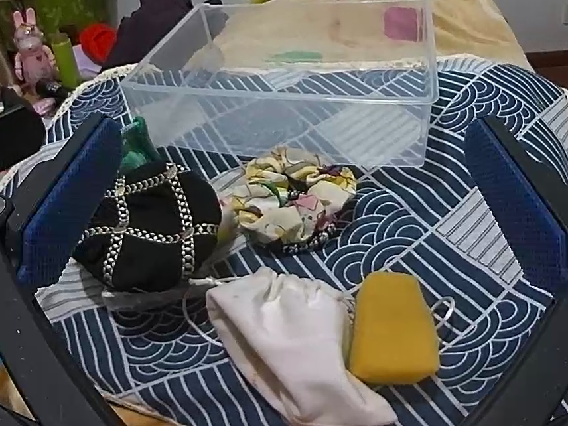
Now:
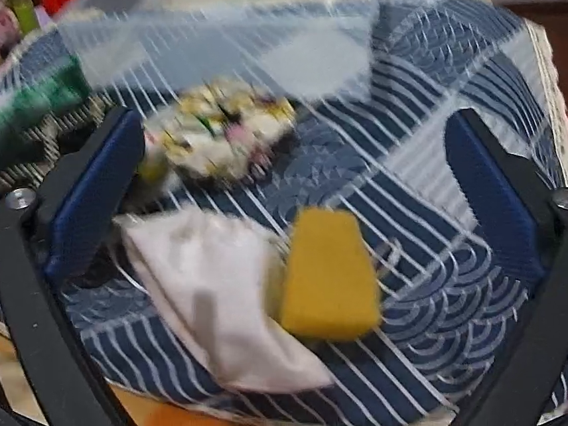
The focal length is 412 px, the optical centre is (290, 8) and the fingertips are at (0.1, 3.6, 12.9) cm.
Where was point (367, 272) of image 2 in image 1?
[428, 326]
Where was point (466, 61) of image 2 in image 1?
[511, 131]
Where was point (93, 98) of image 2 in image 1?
[167, 164]
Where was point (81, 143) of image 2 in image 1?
[149, 205]
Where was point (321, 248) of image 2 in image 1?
[385, 306]
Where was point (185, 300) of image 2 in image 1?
[271, 354]
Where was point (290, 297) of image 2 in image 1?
[359, 348]
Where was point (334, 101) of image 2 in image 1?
[391, 169]
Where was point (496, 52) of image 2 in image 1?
[537, 122]
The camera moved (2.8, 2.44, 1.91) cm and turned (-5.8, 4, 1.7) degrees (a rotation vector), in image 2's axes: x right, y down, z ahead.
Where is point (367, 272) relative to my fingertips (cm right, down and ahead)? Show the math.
Same point in image 1: (428, 326)
Lens distortion: too large to triangulate
Estimated depth ≈ 15.0 cm
Right of the camera ≈ 3.4 cm
Down from the camera ≈ 11.5 cm
Offset = (right, down, depth) - fingertips = (3.4, 11.5, 15.0) - (0.1, 3.6, 12.9) = (3.3, 7.9, 2.1) cm
Between the fingers? no
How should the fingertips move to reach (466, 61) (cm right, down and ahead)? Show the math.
Same point in image 1: (511, 131)
Lens distortion: too large to triangulate
Estimated depth ≈ 28.8 cm
Right of the camera ≈ 13.3 cm
Down from the camera ≈ 4.0 cm
Offset = (right, down, depth) - fingertips = (13.3, 4.0, 28.8) - (0.1, 3.6, 12.9) = (13.2, 0.4, 15.9) cm
Between the fingers? no
